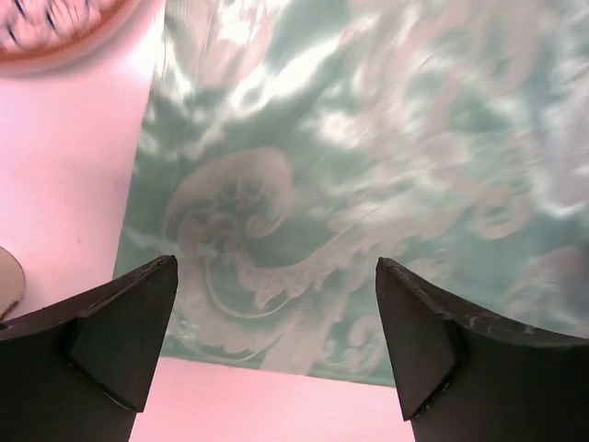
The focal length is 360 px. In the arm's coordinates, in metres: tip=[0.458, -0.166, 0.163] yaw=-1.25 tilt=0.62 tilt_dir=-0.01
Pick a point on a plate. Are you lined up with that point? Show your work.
Plate: at (43, 32)
Going straight down, the gripper lands at: (241, 193)
Gap right in the picture ≈ -0.113 m
Gap up in the picture ≈ 0.105 m
Picture right, in the arm's axes = (cos(yaw), sin(yaw)) = (cos(-1.25), sin(-1.25)) = (0.315, -0.949)
Picture up, in the arm's axes = (-sin(yaw), cos(yaw)) = (0.949, 0.315)
Move = gap right × picture right + gap up × picture up = -0.113 × (0.315, -0.949) + 0.105 × (0.949, 0.315) = (0.064, 0.140) m
Goal = tip + move = (0.458, -0.166) + (0.064, 0.140) = (0.522, -0.026) m
Distance to move = √(0.064² + 0.140²) = 0.154 m
Lined up (within 0.02 m)? 0.154 ≥ 0.02, so no
